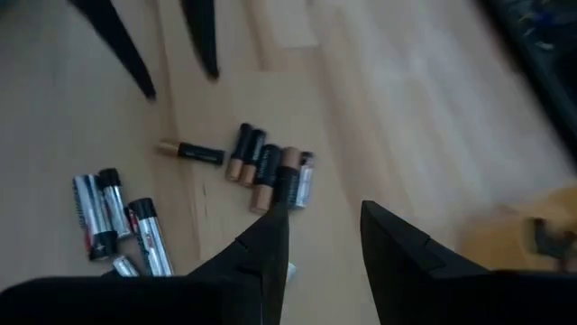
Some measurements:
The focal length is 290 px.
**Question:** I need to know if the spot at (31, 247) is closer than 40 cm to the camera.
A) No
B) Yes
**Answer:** B

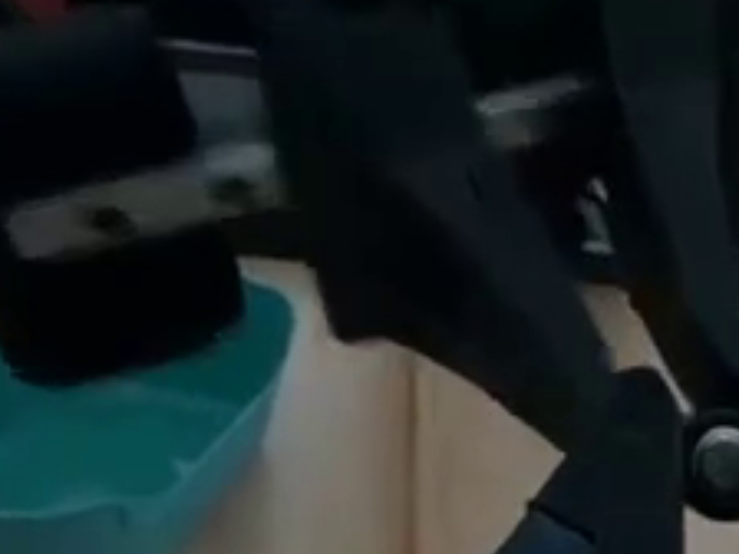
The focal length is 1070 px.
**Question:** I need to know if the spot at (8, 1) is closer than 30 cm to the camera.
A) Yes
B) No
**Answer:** B

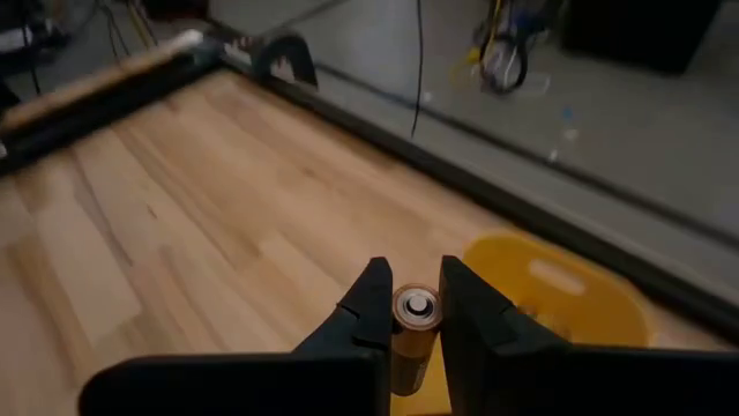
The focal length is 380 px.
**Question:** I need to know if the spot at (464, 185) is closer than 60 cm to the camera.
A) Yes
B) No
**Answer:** A

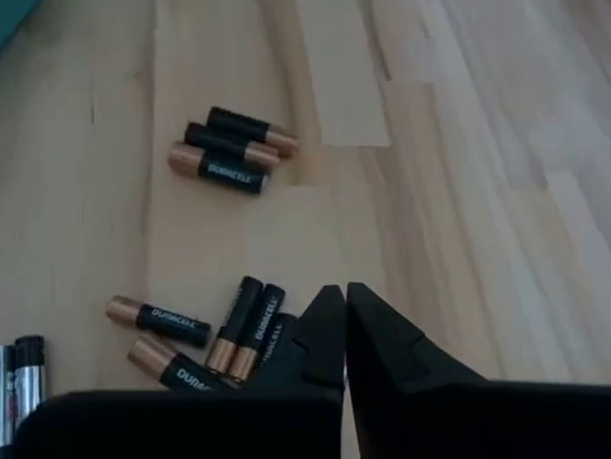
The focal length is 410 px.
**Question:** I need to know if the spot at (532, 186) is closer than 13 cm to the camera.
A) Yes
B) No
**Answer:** B

